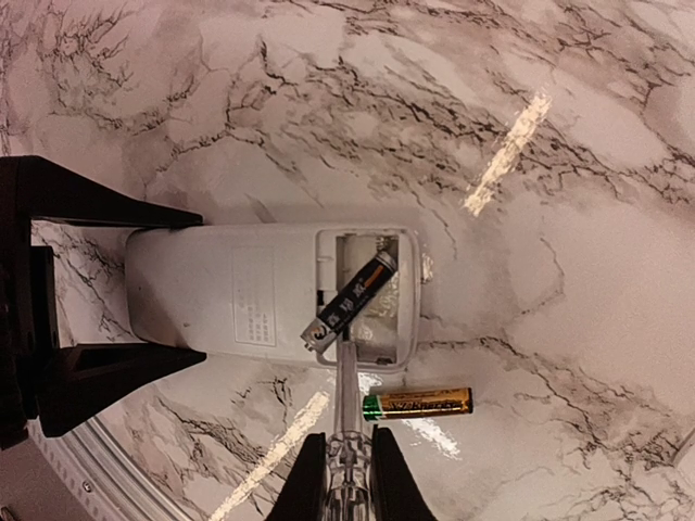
Could you tell me how far apart the black battery seen at <350, 302> and the thin rod seen at <342, 380> really are (cm)?
Answer:
2.7 centimetres
Could you tell me how far apart the point at <123, 299> and the point at <403, 383> really are (cm)?
Answer:
15.4 centimetres
Could you tell me how far apart the point at <500, 148> and the point at <37, 299> really are (cm)?
Answer:
20.2 centimetres
Could you tell me how far apart the point at <92, 172> and the point at <561, 101> really are (cm)?
Answer:
24.4 centimetres
Find out if the thin rod seen at <342, 380> is farther than 20 centimetres from the camera
Answer:
No
Estimate depth: the black battery seen at <350, 302>. (Unit: cm)
Answer:
12.4 centimetres
Which is nearer to the camera, would you say: the point at <92, 172> or the point at <37, 299>?
Answer:
The point at <37, 299>
